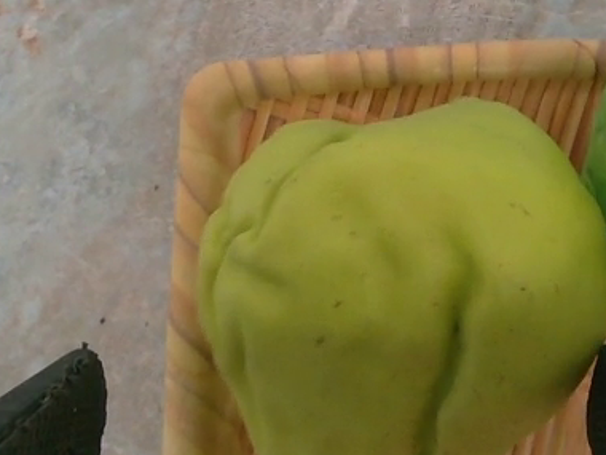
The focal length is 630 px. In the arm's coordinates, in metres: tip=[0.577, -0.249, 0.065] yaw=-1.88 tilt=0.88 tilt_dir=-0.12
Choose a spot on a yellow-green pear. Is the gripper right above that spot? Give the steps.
Yellow-green pear: pixel (404, 291)
Spot straight below the gripper: (346, 381)
Error right in the picture ≈ 0.013 m
Error up in the picture ≈ 0.009 m
Picture right, in the arm's axes = (cos(yaw), sin(yaw)) = (cos(-1.88), sin(-1.88)) = (-0.304, -0.953)
Picture up, in the arm's axes = (-sin(yaw), cos(yaw)) = (0.953, -0.304)
Move = error right · picture right + error up · picture up = 0.013 · (-0.304, -0.953) + 0.009 · (0.953, -0.304) = (0.005, -0.015) m
Goal = tip + move = (0.577, -0.249) + (0.005, -0.015) = (0.582, -0.264) m
Length of the move = √(0.005² + (-0.015)²) = 0.016 m
Lined up (within 0.02 m)? 0.016 < 0.02, so yes
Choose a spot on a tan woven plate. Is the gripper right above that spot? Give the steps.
Tan woven plate: pixel (190, 379)
Spot straight below the gripper: (346, 381)
Error right in the picture ≈ -0.036 m
Error up in the picture ≈ 0.002 m
Picture right, in the arm's axes = (cos(yaw), sin(yaw)) = (cos(-1.88), sin(-1.88)) = (-0.304, -0.953)
Picture up, in the arm's axes = (-sin(yaw), cos(yaw)) = (0.953, -0.304)
Move = error right · picture right + error up · picture up = -0.036 · (-0.304, -0.953) + 0.002 · (0.953, -0.304) = (0.013, 0.034) m
Goal = tip + move = (0.577, -0.249) + (0.013, 0.034) = (0.590, -0.215) m
Length of the move = √(0.013² + 0.034²) = 0.036 m
Lined up (within 0.02 m)? 0.036 ≥ 0.02, so no
